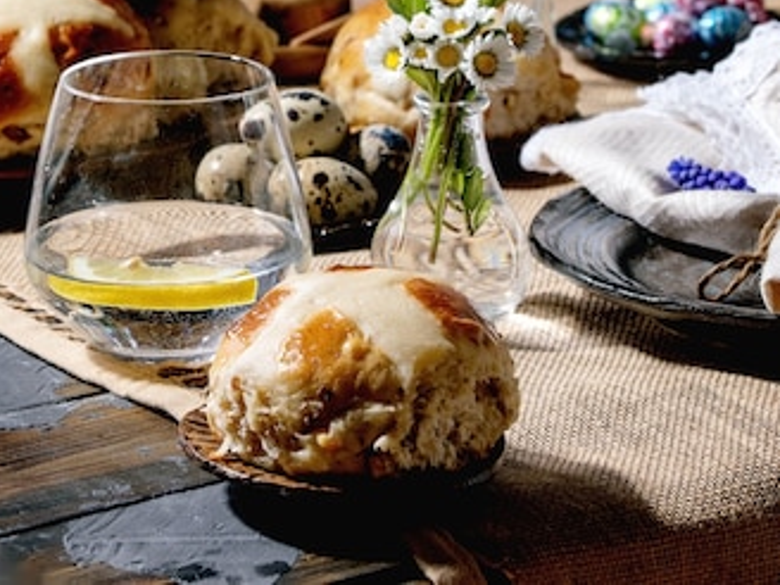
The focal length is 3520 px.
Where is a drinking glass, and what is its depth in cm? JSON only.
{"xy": [165, 200], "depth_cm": 120.8}
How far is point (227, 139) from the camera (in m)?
1.197
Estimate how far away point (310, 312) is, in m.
1.146
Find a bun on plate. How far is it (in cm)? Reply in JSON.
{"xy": [360, 376], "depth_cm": 112.9}
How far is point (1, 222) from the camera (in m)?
1.383
